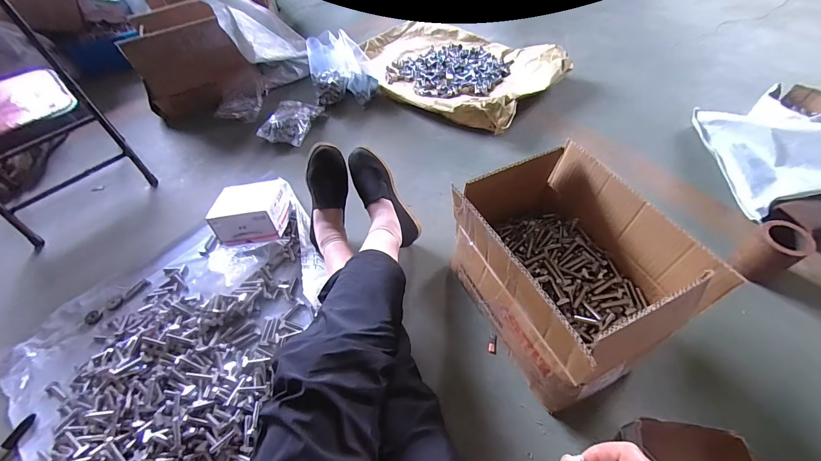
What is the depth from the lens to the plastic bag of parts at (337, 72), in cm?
118.3
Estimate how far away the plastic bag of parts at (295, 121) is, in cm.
114.0
